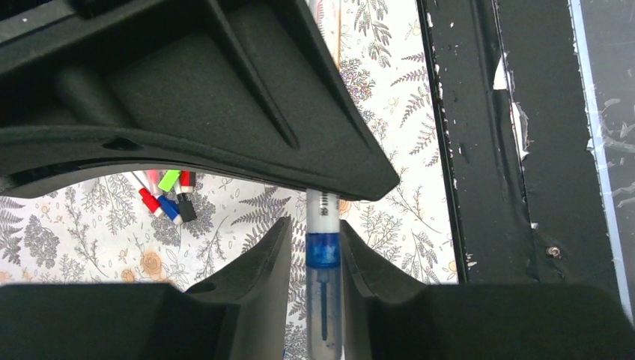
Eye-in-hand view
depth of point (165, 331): 1.3 in
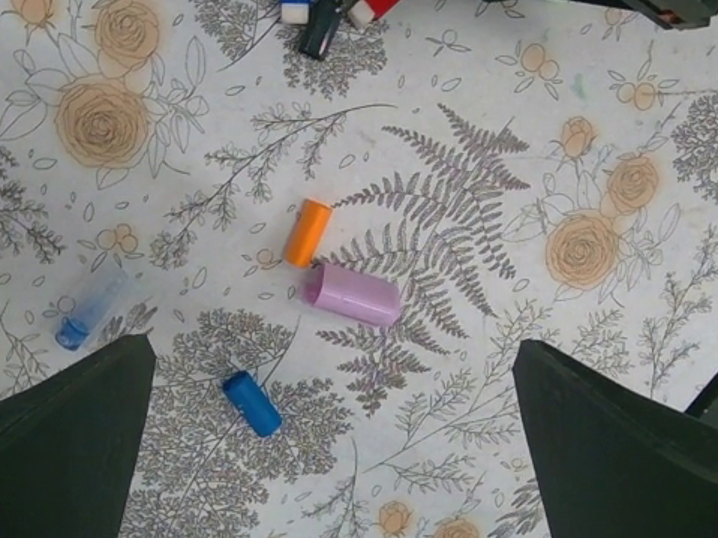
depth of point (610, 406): 4.0 in
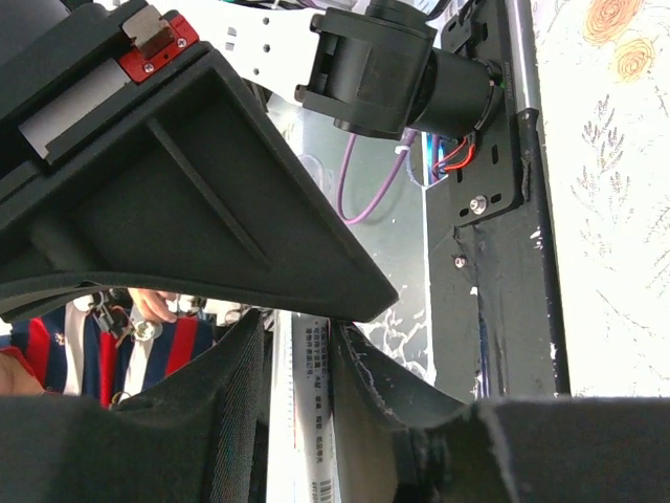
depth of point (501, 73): 14.2 in
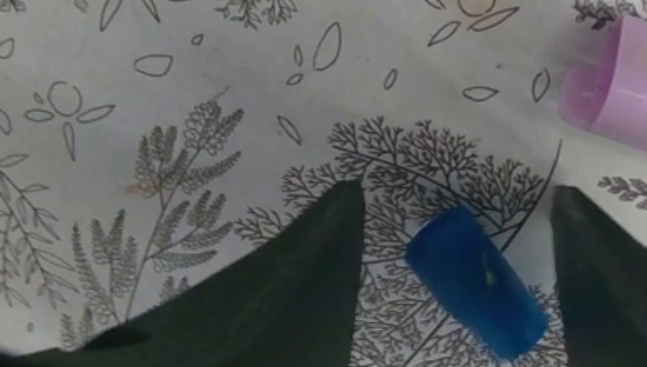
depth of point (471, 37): 5.3 in
